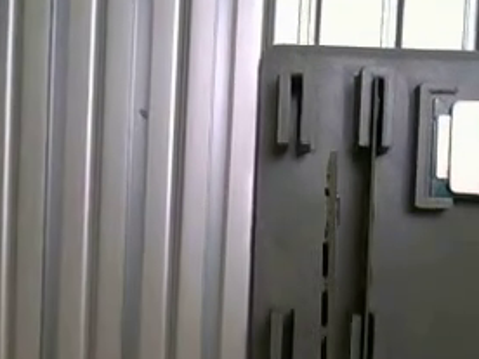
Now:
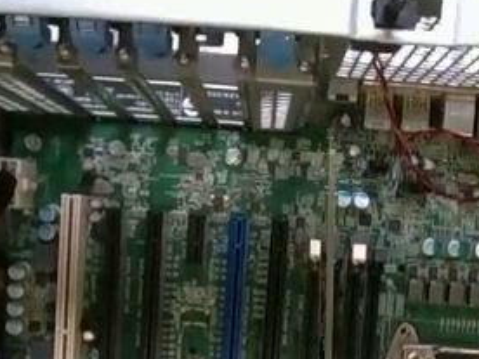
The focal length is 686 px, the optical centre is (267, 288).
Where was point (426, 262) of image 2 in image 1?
out of view
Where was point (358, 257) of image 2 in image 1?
out of view
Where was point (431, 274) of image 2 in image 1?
out of view
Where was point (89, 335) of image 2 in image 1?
out of view
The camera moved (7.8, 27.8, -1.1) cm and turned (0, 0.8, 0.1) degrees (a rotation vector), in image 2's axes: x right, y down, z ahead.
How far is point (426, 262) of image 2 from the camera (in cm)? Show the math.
In image 1: out of view, so can't triangulate
Depth by eye ≈ 34.7 cm
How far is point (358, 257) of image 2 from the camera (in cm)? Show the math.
In image 1: out of view, so can't triangulate
Depth by eye ≈ 33.0 cm
